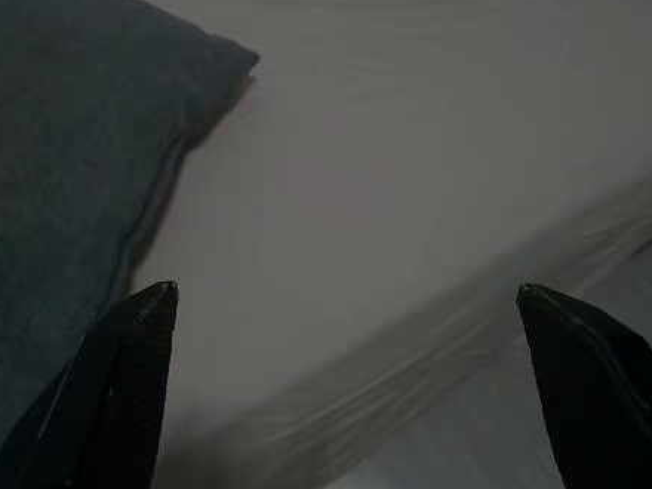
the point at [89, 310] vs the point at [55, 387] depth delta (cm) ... 17.9
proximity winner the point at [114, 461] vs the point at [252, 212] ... point at [114, 461]
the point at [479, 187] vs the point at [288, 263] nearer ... point at [288, 263]
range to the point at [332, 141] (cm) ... 42.6
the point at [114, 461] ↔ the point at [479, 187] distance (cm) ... 38.1
